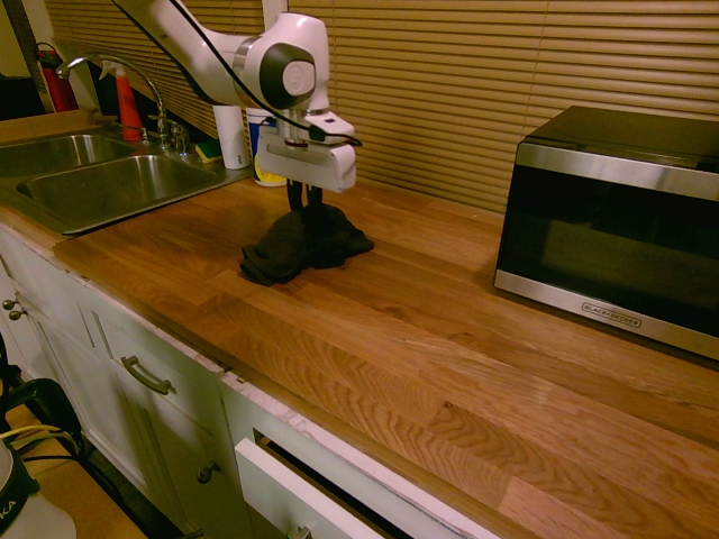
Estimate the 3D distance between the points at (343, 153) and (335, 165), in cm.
2.2
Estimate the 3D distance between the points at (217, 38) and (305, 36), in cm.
11.9
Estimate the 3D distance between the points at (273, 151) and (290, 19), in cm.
21.5
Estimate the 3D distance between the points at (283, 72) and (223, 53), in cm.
8.9
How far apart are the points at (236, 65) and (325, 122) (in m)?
0.15
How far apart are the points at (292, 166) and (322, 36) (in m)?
0.20
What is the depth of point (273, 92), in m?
0.58
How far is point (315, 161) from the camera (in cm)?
71.9
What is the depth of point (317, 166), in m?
0.72
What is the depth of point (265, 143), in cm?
76.8
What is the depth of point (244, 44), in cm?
57.9
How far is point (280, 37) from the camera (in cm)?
58.4
